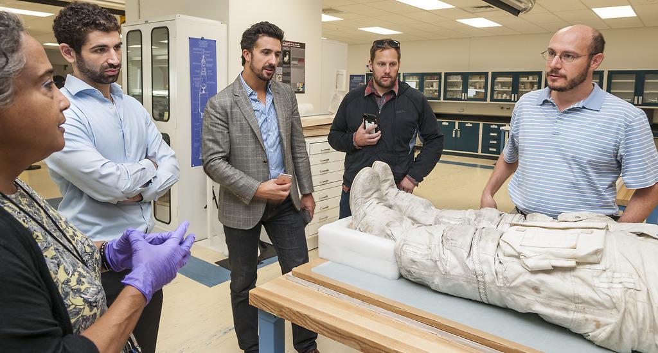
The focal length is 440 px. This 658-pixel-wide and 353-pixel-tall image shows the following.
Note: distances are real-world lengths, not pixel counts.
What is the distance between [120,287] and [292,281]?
0.61 metres

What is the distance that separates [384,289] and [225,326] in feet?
5.05

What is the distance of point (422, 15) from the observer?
7.82 metres

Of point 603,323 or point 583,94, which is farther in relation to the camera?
point 583,94

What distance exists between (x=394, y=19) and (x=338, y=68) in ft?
11.7

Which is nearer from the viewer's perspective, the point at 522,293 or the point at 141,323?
the point at 522,293

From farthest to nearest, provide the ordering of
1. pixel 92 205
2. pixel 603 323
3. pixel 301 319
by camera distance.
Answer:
1. pixel 92 205
2. pixel 301 319
3. pixel 603 323

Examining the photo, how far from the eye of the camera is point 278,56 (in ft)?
6.99

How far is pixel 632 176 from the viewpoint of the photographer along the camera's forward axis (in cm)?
175

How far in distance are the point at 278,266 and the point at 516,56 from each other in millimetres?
8794

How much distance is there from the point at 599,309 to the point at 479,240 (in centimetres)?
34

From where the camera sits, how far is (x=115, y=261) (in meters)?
1.29

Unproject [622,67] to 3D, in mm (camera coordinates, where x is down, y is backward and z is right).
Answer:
(-2215, -8953, 5967)

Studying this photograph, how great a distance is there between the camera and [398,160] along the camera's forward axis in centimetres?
257

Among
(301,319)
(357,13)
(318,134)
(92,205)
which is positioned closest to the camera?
(301,319)

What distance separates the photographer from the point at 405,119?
2553 mm

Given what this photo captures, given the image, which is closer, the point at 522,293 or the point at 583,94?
the point at 522,293

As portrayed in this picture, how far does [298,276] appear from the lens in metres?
1.47

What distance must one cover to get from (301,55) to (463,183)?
375 centimetres

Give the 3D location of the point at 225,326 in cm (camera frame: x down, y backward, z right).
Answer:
(88, -258, -61)

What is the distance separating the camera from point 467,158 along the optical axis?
1005cm

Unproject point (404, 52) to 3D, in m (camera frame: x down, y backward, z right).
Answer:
(-3.30, -11.69, 2.00)

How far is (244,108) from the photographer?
2.04 metres
